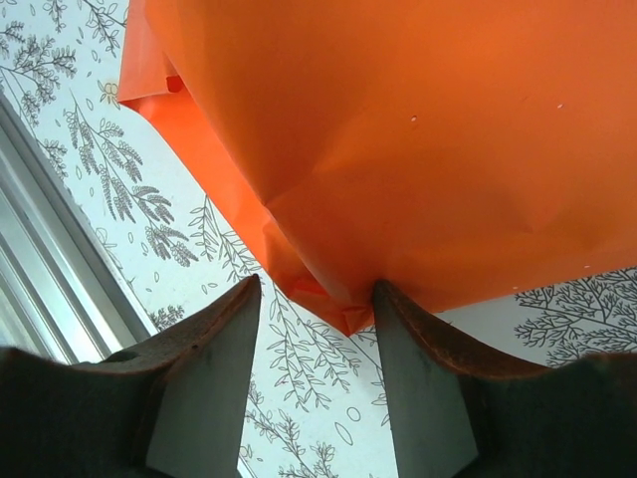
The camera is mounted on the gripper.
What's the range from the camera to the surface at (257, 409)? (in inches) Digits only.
7
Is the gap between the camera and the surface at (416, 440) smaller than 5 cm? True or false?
false
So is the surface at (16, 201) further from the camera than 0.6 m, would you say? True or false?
false
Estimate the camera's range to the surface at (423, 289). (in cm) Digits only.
14
